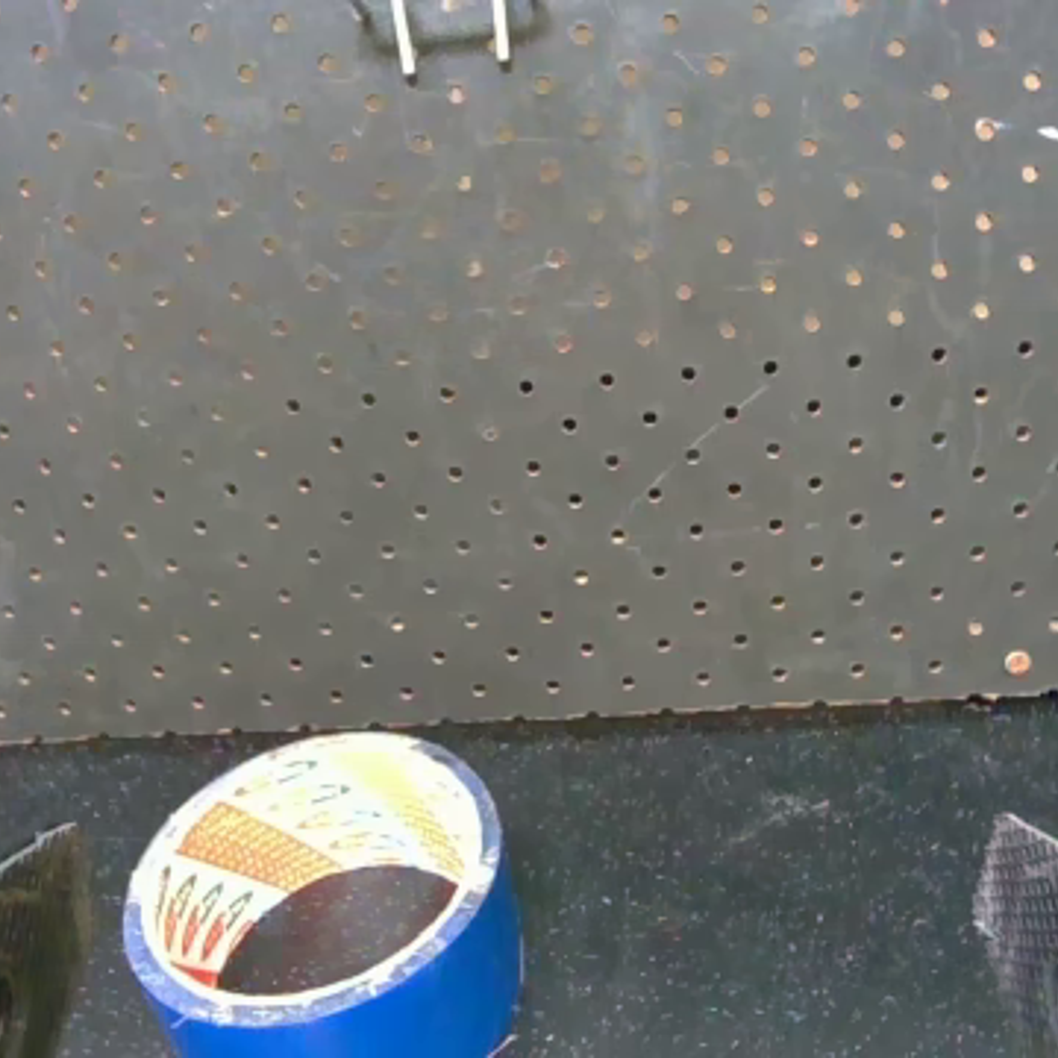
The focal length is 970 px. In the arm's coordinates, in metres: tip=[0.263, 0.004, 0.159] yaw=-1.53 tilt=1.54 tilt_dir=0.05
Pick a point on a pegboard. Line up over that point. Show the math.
Pegboard: pixel (844, 351)
Going straight down, the gripper lands: below the picture
Gap right in the picture: about 0.087 m
Gap up in the picture: about 0.217 m
Picture right, in the arm's axes = (cos(yaw), sin(yaw)) = (cos(-1.53), sin(-1.53)) = (0.041, -0.999)
Picture up, in the arm's axes = (-sin(yaw), cos(yaw)) = (0.999, 0.041)
Move = gap right * picture right + gap up * picture up = 0.087 * (0.041, -0.999) + 0.217 * (0.999, 0.041) = (0.220, -0.078) m
Goal = tip + move = (0.263, 0.004) + (0.220, -0.078) = (0.483, -0.074) m
Distance to move = sqrt(0.220^2 + (-0.078)^2) = 0.233 m
Lined up to begin with (within 0.02 m)? 0.233 >= 0.02, so no
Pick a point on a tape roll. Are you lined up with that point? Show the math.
Tape roll: pixel (321, 930)
Going straight down, the gripper lands: below the picture
Gap right in the picture: about -0.081 m
Gap up in the picture: about 0.109 m
Picture right, in the arm's axes = (cos(yaw), sin(yaw)) = (cos(-1.53), sin(-1.53)) = (0.041, -0.999)
Picture up, in the arm's axes = (-sin(yaw), cos(yaw)) = (0.999, 0.041)
Move = gap right * picture right + gap up * picture up = -0.081 * (0.041, -0.999) + 0.109 * (0.999, 0.041) = (0.106, 0.085) m
Goal = tip + move = (0.263, 0.004) + (0.106, 0.085) = (0.369, 0.089) m
Distance to move = sqrt(0.106^2 + 0.085^2) = 0.136 m
Lined up (within 0.02 m)? 0.136 >= 0.02, so no
